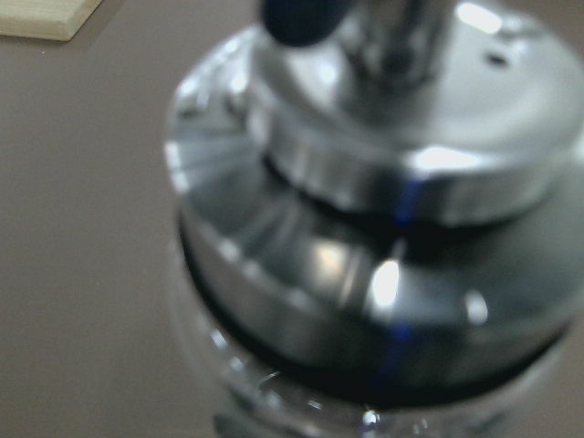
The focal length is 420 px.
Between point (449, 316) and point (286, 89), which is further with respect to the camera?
point (286, 89)

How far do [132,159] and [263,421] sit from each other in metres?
0.177

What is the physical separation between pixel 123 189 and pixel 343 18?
159 mm

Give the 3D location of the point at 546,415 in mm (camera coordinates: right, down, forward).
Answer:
(112, 88, 186)

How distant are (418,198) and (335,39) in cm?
8.5

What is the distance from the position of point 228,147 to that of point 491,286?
15.5 cm

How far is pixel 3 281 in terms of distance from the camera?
0.688ft

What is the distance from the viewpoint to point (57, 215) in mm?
237

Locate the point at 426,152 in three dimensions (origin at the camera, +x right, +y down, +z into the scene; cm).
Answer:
(6.1, -3.0, 19.3)

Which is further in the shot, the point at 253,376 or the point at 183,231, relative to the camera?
the point at 183,231

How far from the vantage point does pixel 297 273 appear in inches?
6.62

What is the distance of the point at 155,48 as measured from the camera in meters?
0.347

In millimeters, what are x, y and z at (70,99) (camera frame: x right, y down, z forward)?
(-158, -84, 300)

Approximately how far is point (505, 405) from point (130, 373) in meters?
0.166

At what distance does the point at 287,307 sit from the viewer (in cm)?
16.2

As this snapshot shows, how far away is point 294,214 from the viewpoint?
199 mm

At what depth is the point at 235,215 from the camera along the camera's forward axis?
211 mm

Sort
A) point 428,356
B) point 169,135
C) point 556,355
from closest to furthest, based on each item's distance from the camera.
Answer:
point 428,356
point 556,355
point 169,135

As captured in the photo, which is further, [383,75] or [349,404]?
[383,75]

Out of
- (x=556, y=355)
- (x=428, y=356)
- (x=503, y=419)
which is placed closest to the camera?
(x=428, y=356)

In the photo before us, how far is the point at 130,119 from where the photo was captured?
0.954 feet

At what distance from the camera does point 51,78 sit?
0.313 metres

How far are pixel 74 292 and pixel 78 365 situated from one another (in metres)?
0.038
